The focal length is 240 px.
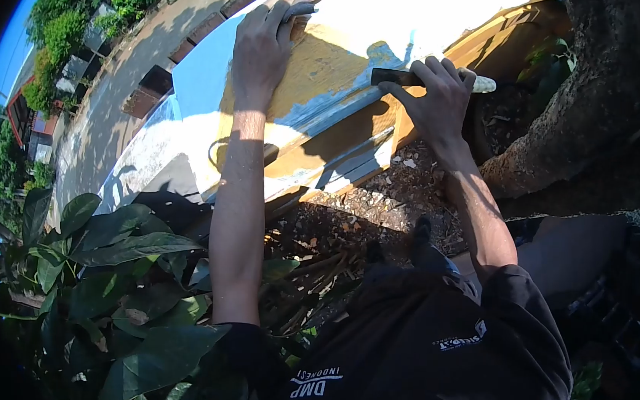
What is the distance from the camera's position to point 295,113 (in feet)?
1.092

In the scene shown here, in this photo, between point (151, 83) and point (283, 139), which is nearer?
point (283, 139)

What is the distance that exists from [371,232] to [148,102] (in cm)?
134.4

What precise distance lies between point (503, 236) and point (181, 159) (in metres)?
0.605

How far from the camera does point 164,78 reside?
1.848ft

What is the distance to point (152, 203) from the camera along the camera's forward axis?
0.548m

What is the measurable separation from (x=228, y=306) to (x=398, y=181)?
1312 millimetres

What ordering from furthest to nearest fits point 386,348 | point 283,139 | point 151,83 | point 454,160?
point 151,83
point 283,139
point 454,160
point 386,348

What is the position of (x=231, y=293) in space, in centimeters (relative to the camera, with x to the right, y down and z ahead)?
(-10.6, 11.3, 25.2)

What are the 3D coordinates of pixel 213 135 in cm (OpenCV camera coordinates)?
(-17.3, -10.0, 33.9)

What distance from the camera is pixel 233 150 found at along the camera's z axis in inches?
11.05

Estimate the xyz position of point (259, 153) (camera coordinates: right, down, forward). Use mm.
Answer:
(-79, -60, 293)

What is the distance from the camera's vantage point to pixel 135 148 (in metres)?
0.461

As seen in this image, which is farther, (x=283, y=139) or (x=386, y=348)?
(x=283, y=139)

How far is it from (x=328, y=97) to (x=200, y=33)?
0.493 m

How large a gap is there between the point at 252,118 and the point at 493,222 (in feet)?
1.203

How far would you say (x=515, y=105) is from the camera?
0.859 metres

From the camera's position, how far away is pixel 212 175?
36.8 cm

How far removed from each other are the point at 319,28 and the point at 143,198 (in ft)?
1.826

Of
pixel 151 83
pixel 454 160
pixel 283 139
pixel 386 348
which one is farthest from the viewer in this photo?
pixel 151 83

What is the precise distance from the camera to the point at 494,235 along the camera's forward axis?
27.3cm

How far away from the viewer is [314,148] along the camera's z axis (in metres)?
0.569
